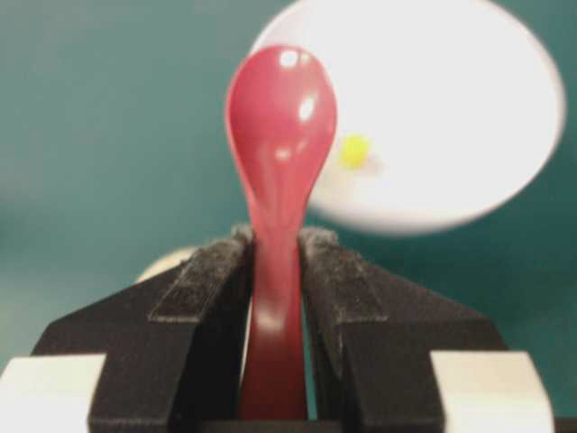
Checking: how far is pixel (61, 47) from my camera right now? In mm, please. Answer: I'd estimate 404 millimetres.
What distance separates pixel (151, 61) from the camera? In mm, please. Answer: I'd say 397 millimetres.
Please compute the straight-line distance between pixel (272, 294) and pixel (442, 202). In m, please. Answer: The distance is about 0.173 metres.
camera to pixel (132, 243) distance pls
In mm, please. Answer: Close to 326 millimetres.
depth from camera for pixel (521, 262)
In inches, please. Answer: About 12.6 inches from the camera.
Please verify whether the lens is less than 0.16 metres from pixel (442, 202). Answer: Nope
